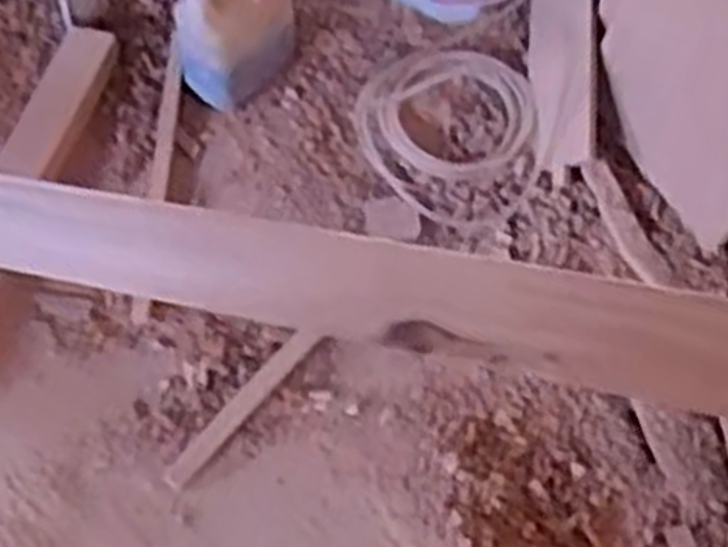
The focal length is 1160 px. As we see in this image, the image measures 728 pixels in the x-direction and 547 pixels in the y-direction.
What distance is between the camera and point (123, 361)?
1514 mm

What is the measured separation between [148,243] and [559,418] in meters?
1.099

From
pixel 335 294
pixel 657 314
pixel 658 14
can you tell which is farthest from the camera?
pixel 658 14

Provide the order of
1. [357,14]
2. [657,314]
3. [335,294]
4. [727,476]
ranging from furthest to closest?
[357,14], [727,476], [335,294], [657,314]

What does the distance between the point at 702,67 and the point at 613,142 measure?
200 millimetres

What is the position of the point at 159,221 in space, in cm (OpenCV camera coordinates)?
(-8.1, -2.1, 47.1)

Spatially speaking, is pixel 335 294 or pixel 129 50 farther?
pixel 129 50

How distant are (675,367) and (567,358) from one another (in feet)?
0.120

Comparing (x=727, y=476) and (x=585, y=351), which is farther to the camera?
(x=727, y=476)

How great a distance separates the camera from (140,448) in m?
1.478

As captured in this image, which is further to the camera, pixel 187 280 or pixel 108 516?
pixel 108 516

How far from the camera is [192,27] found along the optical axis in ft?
5.169

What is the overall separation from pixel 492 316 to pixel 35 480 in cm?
115.1

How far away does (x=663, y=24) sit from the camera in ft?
5.354

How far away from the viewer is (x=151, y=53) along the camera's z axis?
5.699 ft

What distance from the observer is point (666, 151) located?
1.657m

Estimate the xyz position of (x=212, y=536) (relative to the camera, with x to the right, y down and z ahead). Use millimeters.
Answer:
(-180, 313, 1441)

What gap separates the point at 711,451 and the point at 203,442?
0.623 metres

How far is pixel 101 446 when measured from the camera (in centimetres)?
147.4

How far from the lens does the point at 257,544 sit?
4.695 feet

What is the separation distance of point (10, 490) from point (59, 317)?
0.218 meters

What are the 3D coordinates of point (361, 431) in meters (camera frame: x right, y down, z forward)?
(-0.002, 0.195, 1.479)

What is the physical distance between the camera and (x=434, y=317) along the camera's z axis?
41.8cm
